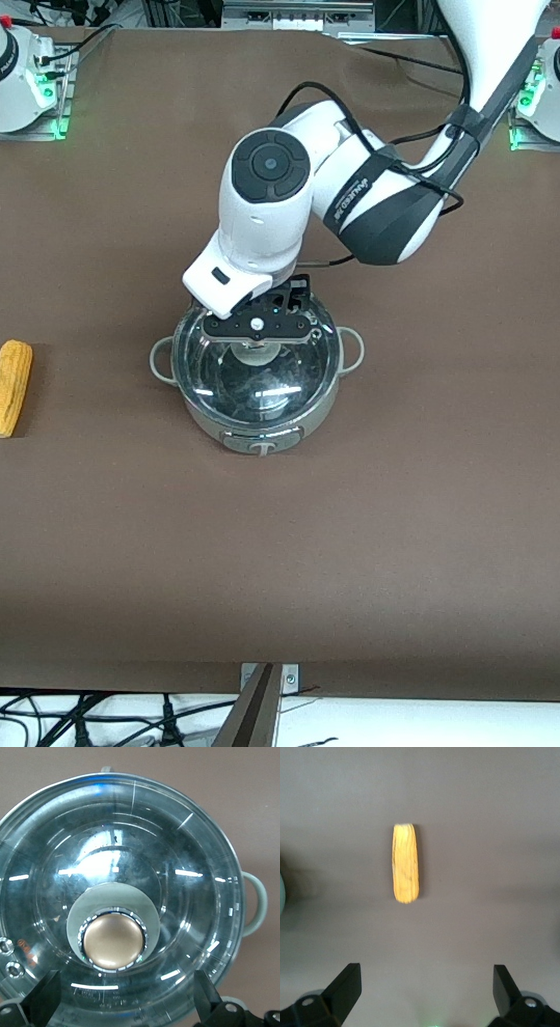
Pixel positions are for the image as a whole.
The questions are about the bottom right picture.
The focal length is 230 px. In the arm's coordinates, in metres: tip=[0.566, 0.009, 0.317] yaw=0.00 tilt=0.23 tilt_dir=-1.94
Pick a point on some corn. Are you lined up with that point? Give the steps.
Corn: pixel (405, 863)
Spot straight below the gripper: (450, 865)
Gap right in the image: about -0.085 m
Gap up in the image: about 0.012 m
Image right, in the arm's axes = (cos(yaw), sin(yaw)) = (cos(0.00), sin(0.00)) = (1.000, 0.000)
Image up, in the arm's axes = (-sin(yaw), cos(yaw)) = (0.000, 1.000)
Move = gap right * image right + gap up * image up = -0.085 * (1.000, 0.000) + 0.012 * (0.000, 1.000) = (-0.085, 0.012) m
Target = tip + move = (0.566, 0.009) + (-0.085, 0.012) = (0.481, 0.021) m
Distance to move = sqrt((-0.085)^2 + 0.012^2) = 0.086 m
Lined up (within 0.02 m)? 0.086 >= 0.02, so no
